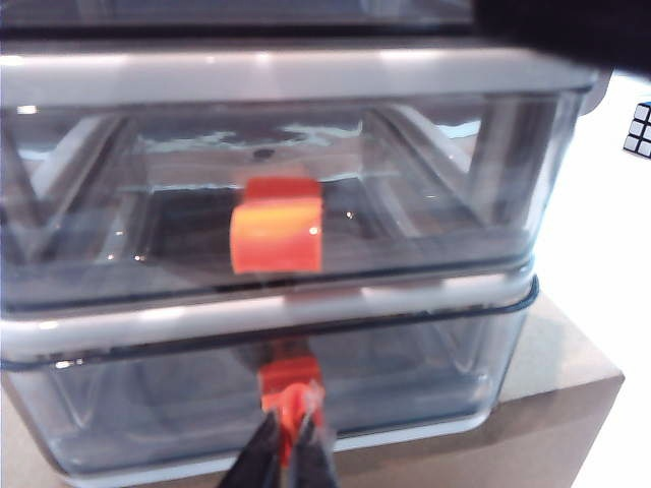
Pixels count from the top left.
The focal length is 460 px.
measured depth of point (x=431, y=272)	11.0 centimeters
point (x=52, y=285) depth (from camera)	9.6 centimeters
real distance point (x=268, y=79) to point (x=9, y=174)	4.9 centimeters
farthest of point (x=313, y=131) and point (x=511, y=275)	point (x=511, y=275)
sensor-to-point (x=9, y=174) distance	8.3 centimeters
